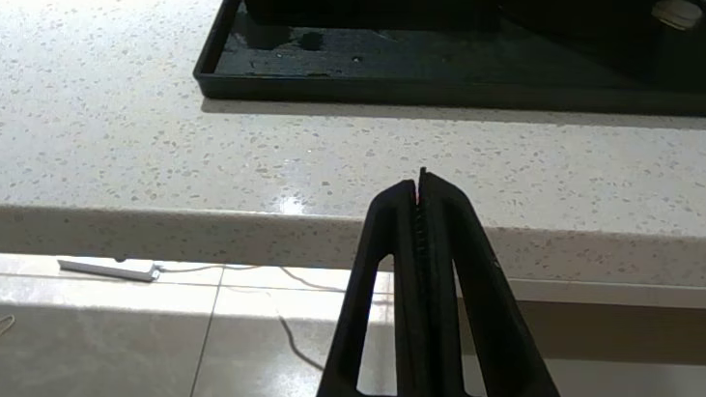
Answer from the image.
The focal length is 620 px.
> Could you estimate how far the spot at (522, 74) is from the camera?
Around 375 mm.
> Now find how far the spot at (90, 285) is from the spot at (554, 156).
Around 1216 mm.
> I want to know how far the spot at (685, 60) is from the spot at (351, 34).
Around 207 mm.
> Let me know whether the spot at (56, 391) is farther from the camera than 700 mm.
Yes.
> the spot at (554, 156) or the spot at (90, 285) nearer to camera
The spot at (554, 156).
